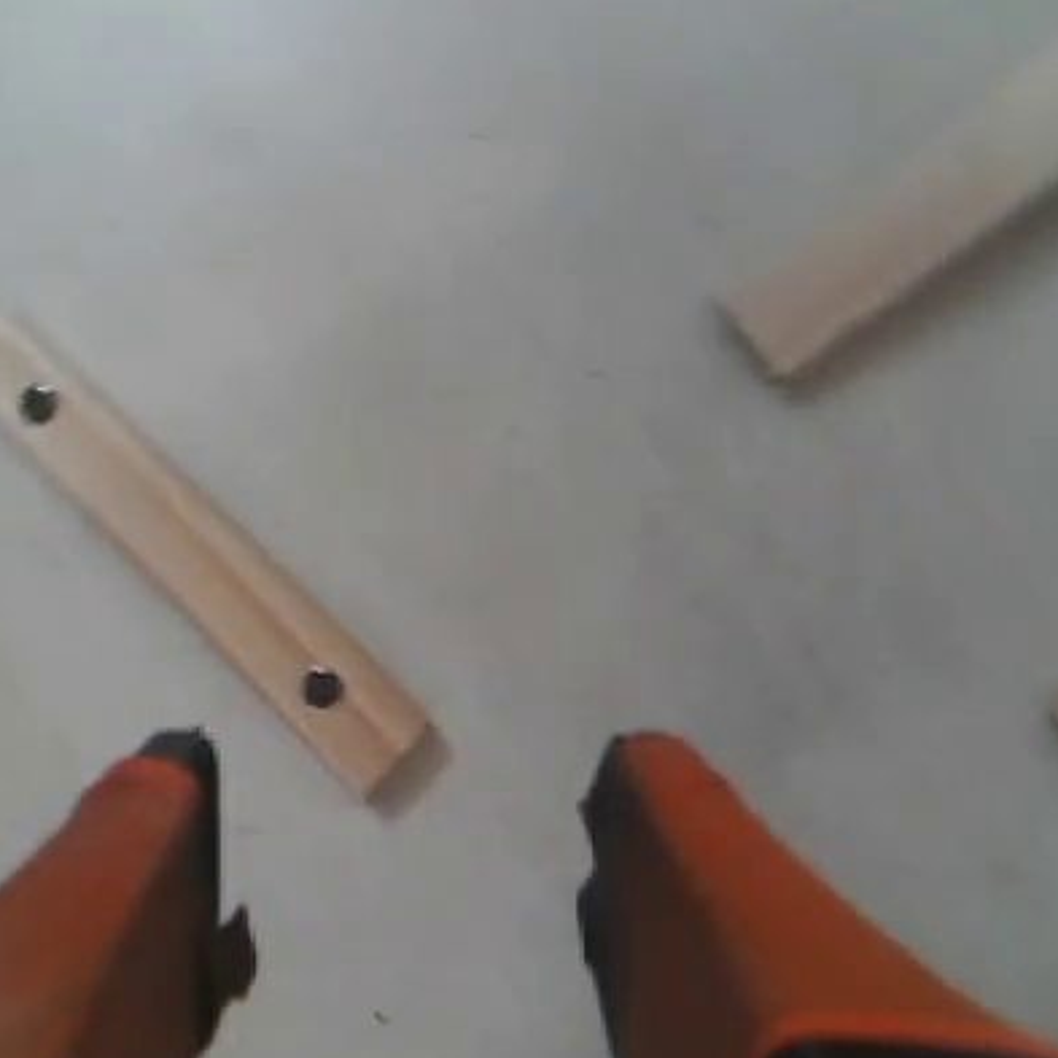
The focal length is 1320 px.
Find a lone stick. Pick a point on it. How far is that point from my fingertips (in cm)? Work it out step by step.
Where the fingertips would meet: pixel (416, 828), depth ≈ 12.0 cm
Lone stick: pixel (189, 553), depth ≈ 24.2 cm
Ahead = object depth - fingertip depth = 24.2 - 12.0 = 12.2 cm
Right of the fingertips ≈ -4.2 cm
Down from the fingertips ≈ -1.8 cm
Total distance = √(ahead² + right² + down²) = √(12.2² + (-4.2)² + (-1.8)²) = 13.0 cm
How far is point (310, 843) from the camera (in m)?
0.241
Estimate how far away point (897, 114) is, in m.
0.226
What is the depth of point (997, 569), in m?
0.221
